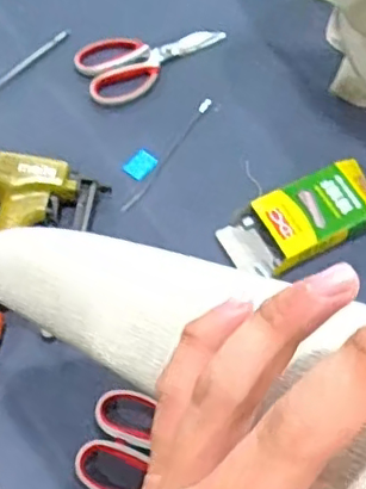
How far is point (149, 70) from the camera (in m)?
0.881
